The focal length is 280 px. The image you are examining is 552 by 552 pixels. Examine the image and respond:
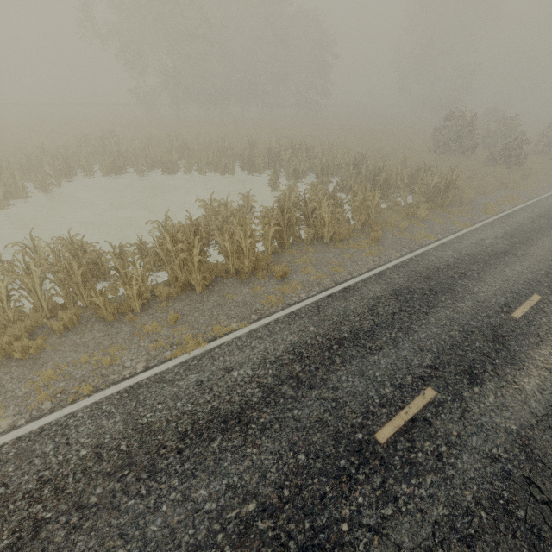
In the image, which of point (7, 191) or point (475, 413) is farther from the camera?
point (7, 191)

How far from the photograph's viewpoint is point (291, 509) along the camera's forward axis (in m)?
4.07

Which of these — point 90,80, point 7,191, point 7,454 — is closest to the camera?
point 7,454

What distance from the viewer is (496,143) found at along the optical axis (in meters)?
26.6

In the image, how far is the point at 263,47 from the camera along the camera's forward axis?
103 ft

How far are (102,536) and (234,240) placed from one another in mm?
6808

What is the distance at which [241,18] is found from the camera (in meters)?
32.2

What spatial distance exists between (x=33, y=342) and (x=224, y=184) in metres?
14.4

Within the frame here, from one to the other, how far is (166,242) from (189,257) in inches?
48.6

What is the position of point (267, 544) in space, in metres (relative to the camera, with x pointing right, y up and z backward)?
(-0.11, -3.66, -3.76)

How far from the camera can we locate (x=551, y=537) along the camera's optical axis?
157 inches

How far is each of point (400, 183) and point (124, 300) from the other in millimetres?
14712

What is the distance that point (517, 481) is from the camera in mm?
4512

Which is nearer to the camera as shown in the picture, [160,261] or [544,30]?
[160,261]

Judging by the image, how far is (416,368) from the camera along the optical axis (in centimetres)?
616

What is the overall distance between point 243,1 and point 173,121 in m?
14.7

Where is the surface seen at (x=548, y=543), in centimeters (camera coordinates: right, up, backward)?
(388, -381, -393)

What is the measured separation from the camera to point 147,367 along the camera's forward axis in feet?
20.2

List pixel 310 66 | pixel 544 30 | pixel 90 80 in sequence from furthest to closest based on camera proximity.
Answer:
pixel 90 80, pixel 544 30, pixel 310 66

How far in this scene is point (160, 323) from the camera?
23.9 feet

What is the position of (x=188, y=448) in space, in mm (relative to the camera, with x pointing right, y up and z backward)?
(-1489, -2927, -4695)

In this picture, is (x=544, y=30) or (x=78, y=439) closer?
(x=78, y=439)
